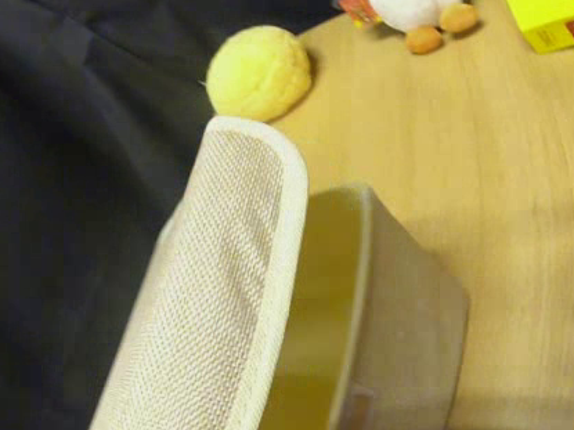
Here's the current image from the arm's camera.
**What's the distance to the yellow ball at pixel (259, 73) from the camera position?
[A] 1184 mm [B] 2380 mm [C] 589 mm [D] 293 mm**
C

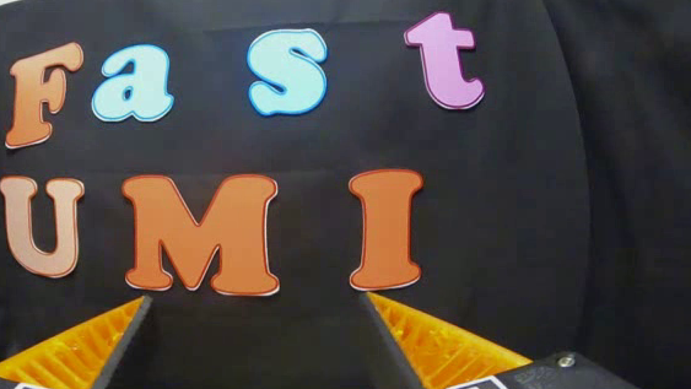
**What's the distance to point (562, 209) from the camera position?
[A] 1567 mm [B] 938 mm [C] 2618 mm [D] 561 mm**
B

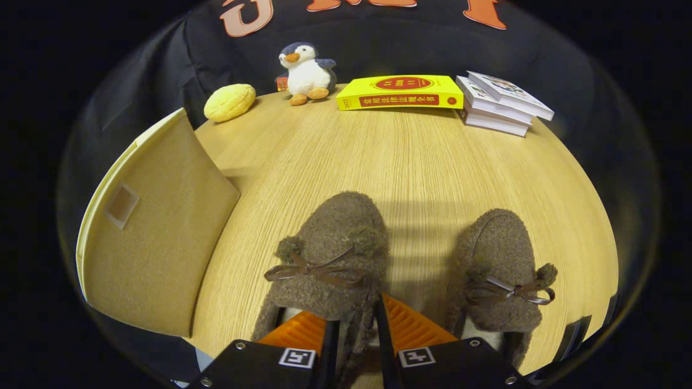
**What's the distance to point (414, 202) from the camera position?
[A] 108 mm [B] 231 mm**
B

